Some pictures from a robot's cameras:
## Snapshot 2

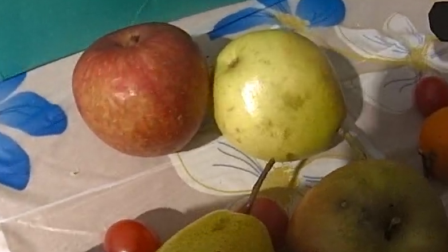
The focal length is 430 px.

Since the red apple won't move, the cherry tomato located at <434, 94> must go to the left in the image to meet it.
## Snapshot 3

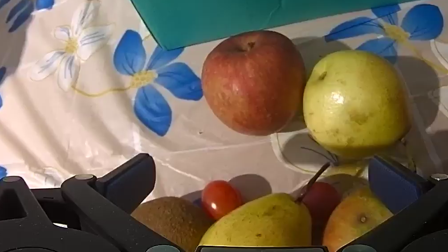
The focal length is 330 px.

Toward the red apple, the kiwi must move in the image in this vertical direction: up.
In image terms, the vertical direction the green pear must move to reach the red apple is up.
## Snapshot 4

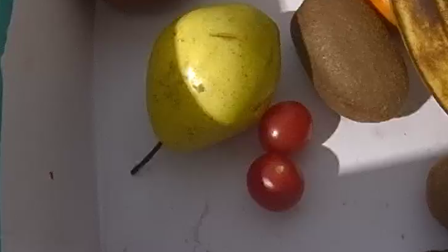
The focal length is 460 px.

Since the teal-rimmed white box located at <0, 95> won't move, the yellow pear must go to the left in the image to meet it.
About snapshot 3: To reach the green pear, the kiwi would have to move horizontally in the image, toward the right.
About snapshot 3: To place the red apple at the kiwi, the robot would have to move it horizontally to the left in the image.
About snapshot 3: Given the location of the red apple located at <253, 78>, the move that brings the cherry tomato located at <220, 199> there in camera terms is 1.9 cm right, 7.0 cm up and 0.4 cm back.
